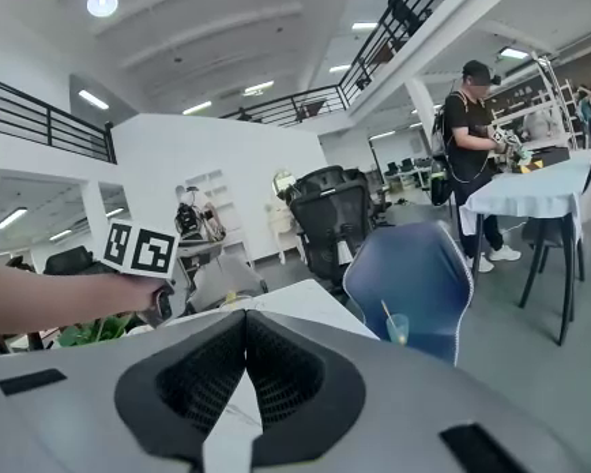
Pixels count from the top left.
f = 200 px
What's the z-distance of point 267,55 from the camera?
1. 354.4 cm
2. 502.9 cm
2. 502.9 cm
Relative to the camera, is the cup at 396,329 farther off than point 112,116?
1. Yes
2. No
2. No
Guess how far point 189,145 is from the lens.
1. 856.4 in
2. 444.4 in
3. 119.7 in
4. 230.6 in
3. 119.7 in
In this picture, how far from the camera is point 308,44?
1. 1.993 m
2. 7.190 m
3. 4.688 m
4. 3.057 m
3. 4.688 m
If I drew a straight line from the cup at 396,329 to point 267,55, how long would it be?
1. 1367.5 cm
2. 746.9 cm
2. 746.9 cm
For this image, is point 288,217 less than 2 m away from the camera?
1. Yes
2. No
2. No
